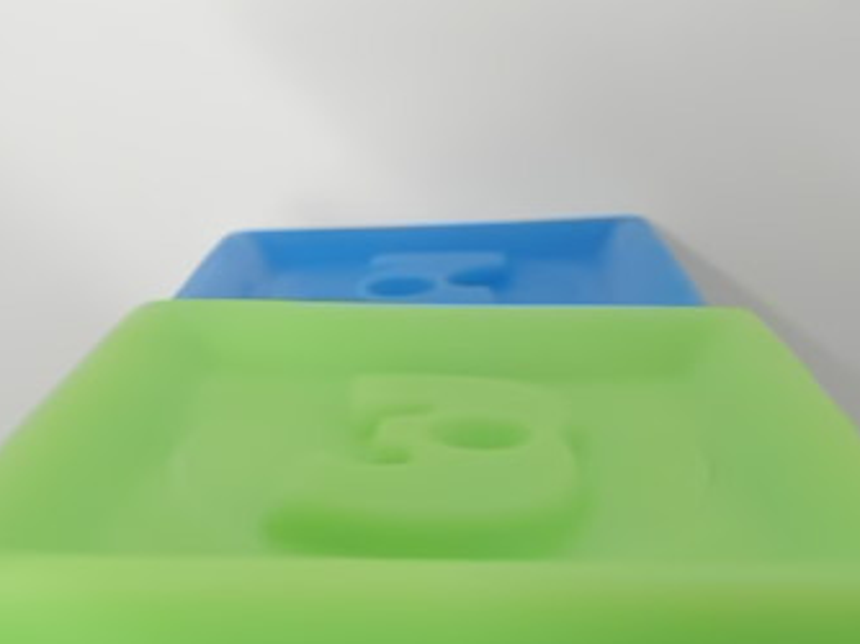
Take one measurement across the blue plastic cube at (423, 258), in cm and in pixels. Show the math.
Real span ≈ 5.5 cm
Endpoints: (207, 256), (676, 261)
Apparent span = √((676 − 207)² + (261 − 256)²) = 469 px
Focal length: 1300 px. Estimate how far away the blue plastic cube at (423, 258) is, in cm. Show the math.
Depth = focal length × real span / apparent span = 1300 × 5.5 / 469 = 15.2 cm
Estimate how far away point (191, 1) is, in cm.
15.7
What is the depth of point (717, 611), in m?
0.066
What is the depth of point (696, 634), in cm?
6.6
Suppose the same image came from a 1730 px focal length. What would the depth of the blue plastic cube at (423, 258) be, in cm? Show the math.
Depth = focal length × real span / apparent span = 1730 × 5.5 / 469 = 20.3 cm
